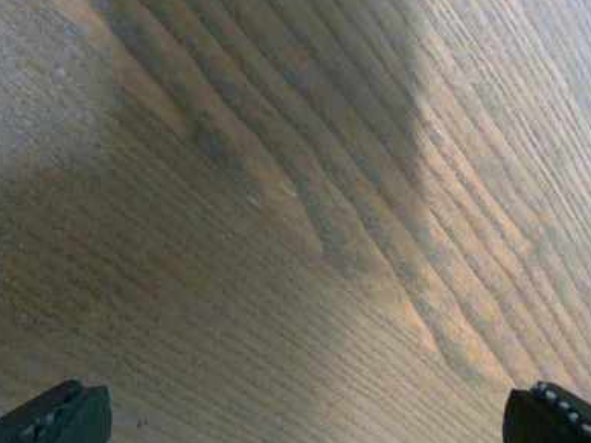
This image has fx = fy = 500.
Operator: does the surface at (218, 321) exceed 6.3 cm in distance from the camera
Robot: yes
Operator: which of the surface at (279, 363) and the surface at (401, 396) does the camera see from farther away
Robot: surface at (401, 396)
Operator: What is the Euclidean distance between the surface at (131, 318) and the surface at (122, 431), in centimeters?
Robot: 3.3
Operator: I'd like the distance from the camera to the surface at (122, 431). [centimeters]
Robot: 14.4
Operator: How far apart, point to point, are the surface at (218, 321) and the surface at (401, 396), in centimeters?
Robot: 8.6
